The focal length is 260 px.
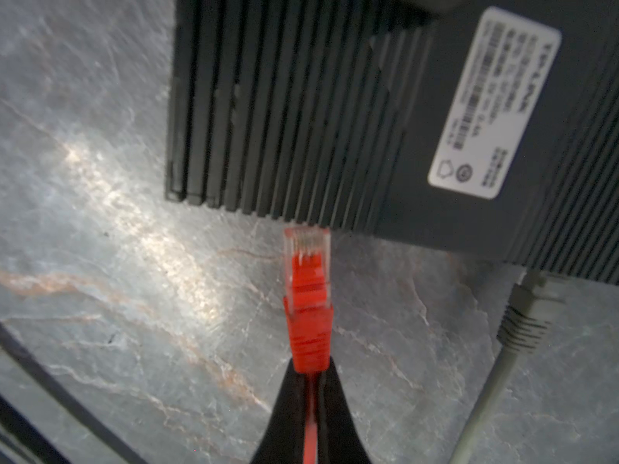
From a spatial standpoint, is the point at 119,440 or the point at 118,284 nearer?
the point at 118,284

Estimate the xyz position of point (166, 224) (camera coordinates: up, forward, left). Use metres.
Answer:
(0.002, 0.088, 0.048)

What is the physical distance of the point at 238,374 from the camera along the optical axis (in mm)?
111

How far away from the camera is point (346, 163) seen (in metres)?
0.06

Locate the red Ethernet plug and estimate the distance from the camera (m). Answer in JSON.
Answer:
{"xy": [308, 289], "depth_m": 0.072}

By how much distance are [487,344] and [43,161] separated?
179 mm

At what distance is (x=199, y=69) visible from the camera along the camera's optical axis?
51 mm

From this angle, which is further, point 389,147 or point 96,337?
point 96,337

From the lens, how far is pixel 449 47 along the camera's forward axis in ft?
0.18

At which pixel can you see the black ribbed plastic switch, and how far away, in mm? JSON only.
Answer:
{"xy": [334, 101], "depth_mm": 56}

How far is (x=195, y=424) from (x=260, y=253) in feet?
0.28

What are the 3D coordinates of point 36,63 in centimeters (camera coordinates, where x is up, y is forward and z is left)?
(4.3, 7.0, 7.5)

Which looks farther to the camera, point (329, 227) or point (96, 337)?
point (96, 337)

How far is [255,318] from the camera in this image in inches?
4.06

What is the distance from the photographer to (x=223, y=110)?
54 mm

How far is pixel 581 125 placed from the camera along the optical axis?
0.205ft

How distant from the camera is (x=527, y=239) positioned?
2.81 inches

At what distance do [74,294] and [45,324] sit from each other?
1.7cm

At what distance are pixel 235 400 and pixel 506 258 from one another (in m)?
0.12
